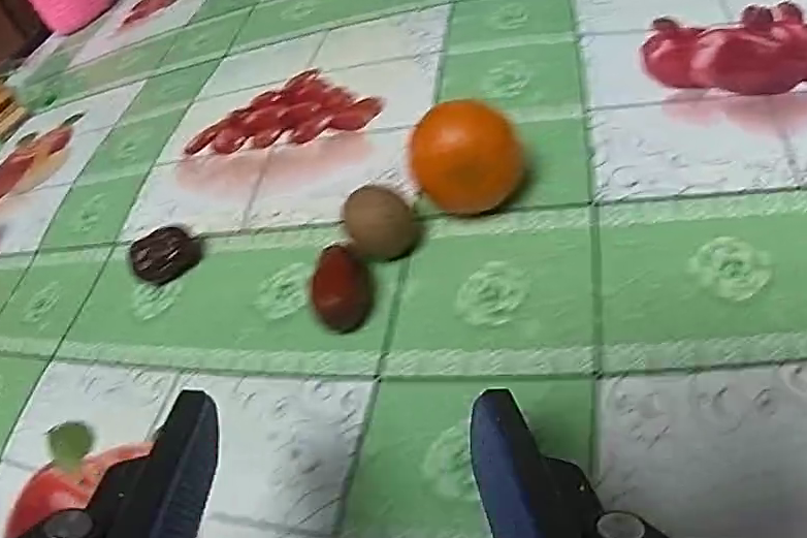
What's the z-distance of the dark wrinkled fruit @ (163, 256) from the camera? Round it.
22 cm
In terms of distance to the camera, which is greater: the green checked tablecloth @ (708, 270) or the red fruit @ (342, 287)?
the red fruit
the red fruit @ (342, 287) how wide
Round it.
2 cm
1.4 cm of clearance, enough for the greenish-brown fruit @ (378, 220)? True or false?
false
